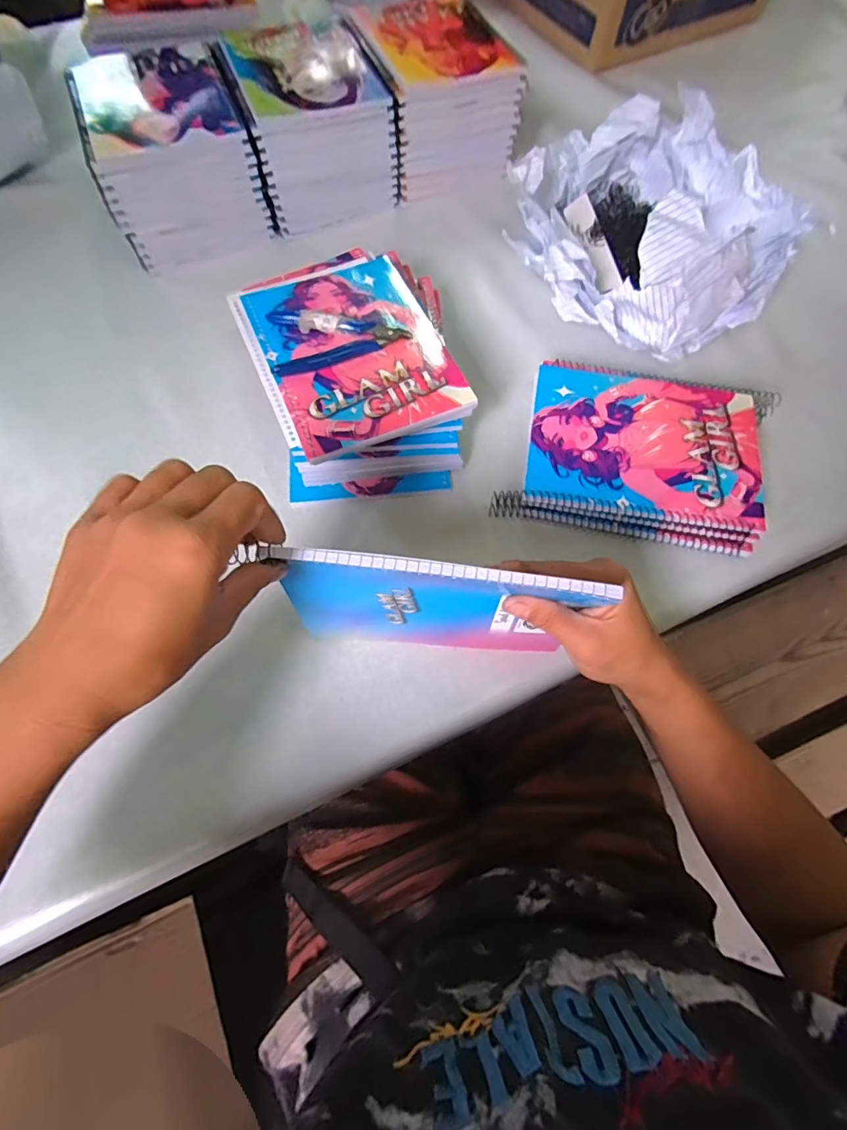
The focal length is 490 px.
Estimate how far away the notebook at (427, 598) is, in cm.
32.3
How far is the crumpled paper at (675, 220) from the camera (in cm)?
52.1
